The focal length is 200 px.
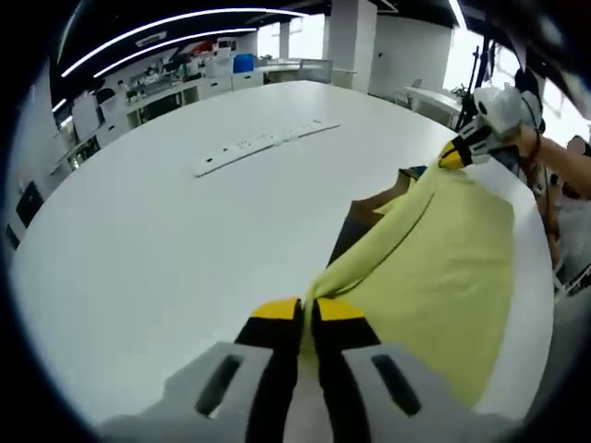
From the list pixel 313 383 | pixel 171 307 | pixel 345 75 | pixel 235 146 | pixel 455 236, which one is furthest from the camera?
pixel 345 75

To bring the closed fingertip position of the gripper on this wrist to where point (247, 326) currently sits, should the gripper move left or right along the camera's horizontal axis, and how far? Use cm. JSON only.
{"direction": "left", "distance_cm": 2.5}

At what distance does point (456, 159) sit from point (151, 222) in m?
0.444

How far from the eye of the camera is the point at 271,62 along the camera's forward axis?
4053 millimetres

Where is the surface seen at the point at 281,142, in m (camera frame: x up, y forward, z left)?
(0.123, 0.301, 0.038)

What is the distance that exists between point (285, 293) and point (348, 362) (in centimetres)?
8.7

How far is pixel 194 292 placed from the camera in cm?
13.0

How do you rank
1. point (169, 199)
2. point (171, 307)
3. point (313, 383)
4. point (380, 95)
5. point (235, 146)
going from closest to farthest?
point (313, 383)
point (171, 307)
point (169, 199)
point (235, 146)
point (380, 95)

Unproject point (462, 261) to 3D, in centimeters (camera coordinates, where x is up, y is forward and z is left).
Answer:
(-4.4, 14.3, -15.7)

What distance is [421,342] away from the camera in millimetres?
99

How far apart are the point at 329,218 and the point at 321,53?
5.890m

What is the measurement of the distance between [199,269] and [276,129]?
0.289 metres

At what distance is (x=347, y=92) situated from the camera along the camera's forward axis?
0.670 meters

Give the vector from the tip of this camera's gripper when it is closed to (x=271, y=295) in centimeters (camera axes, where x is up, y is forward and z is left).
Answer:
(-0.7, 1.1, 2.1)

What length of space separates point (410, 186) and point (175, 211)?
291mm

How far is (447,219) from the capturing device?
183mm

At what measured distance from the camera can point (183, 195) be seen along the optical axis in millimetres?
209

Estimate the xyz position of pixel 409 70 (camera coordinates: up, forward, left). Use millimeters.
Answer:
(3504, 3122, -2505)

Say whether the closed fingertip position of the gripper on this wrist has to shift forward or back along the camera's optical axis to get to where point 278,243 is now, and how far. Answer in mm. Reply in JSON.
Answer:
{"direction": "forward", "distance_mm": 44}

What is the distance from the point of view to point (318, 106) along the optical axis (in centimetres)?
47.0

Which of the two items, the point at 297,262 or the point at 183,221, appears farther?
the point at 183,221

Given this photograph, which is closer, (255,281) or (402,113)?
(255,281)

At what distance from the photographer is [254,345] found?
0.065 metres

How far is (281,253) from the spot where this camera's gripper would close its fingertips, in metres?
0.045

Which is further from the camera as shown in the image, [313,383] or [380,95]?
[380,95]

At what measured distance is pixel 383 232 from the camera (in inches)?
6.11

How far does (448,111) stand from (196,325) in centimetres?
224.2
